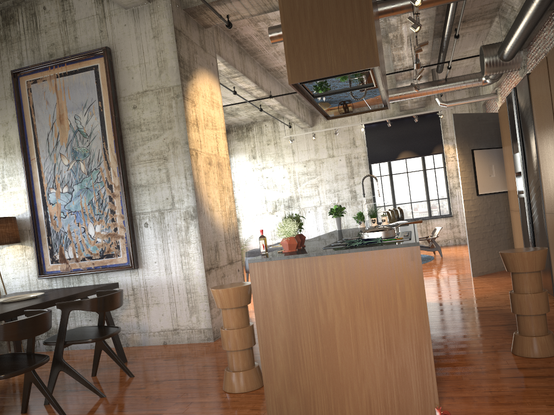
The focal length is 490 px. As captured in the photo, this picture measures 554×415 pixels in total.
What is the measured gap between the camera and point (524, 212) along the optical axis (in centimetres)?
757

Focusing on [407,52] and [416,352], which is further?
[407,52]

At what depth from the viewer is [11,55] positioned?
743 centimetres

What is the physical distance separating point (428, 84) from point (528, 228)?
6.16m

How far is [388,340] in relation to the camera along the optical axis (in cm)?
341

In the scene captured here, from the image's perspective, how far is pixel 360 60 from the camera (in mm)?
3516

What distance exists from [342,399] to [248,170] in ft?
49.4

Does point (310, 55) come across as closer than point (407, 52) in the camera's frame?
Yes

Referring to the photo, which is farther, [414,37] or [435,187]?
[435,187]

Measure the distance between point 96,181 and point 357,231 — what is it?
371cm

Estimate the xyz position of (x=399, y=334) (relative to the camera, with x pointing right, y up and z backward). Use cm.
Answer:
(85, -89, -339)

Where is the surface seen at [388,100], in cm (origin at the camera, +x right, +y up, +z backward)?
(104, 100, -463)

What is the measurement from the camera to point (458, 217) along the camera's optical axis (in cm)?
1629

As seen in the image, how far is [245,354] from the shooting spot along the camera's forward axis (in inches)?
178

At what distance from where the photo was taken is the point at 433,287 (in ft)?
28.6

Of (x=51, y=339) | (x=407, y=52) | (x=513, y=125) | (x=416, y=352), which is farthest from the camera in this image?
(x=407, y=52)

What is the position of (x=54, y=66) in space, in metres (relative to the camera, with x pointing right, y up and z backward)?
(-3.21, 2.03, -7.16)

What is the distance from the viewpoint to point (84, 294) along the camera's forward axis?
5.53 meters

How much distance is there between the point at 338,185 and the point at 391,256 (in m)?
14.0

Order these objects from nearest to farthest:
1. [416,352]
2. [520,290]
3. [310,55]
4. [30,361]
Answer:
[416,352]
[310,55]
[30,361]
[520,290]

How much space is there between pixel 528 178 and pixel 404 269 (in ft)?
15.3

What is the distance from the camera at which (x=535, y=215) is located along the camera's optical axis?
6900mm

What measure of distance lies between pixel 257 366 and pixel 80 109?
15.2 ft
